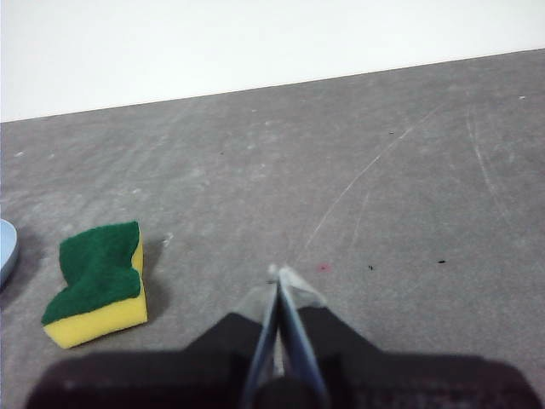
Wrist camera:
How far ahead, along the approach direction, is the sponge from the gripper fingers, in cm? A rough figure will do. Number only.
12
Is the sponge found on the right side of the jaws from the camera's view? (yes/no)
No.
